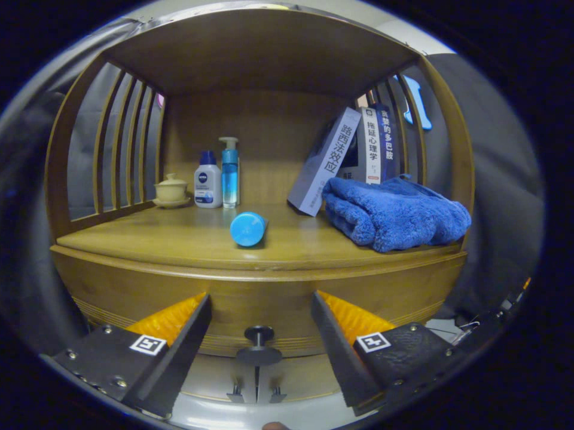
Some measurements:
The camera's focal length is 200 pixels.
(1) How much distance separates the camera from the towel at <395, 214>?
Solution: About 0.165 m.
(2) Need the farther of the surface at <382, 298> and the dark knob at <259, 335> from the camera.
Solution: The surface at <382, 298>.
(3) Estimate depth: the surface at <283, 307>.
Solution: About 0.143 m.
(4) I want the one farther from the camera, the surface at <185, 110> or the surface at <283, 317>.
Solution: The surface at <185, 110>.
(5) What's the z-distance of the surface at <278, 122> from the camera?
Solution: About 0.462 m.
